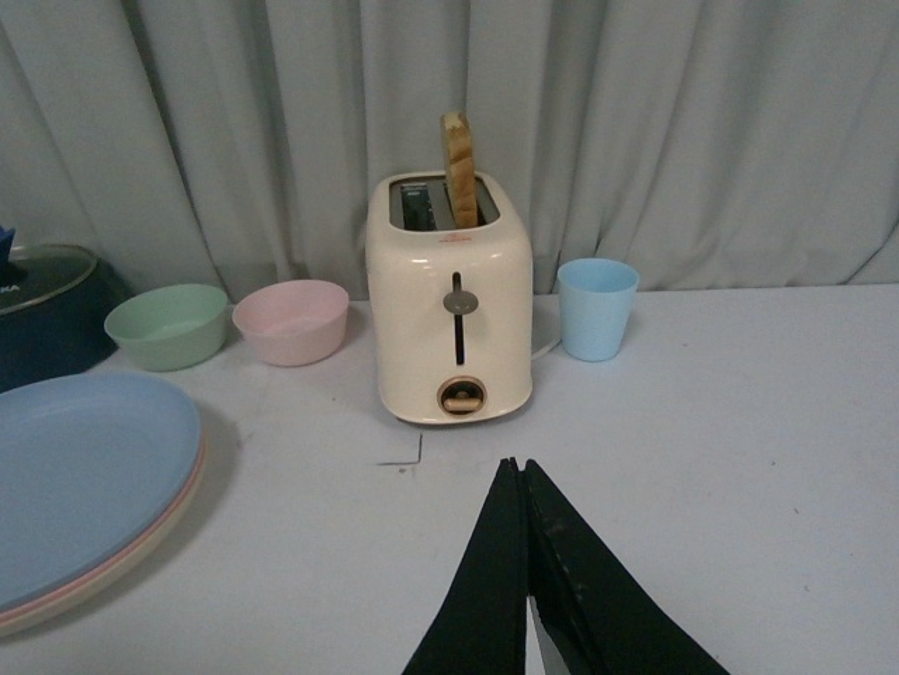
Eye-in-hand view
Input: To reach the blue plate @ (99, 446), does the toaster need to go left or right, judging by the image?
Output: Left
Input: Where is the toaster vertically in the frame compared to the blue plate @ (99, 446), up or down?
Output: Up
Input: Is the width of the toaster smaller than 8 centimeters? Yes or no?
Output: No
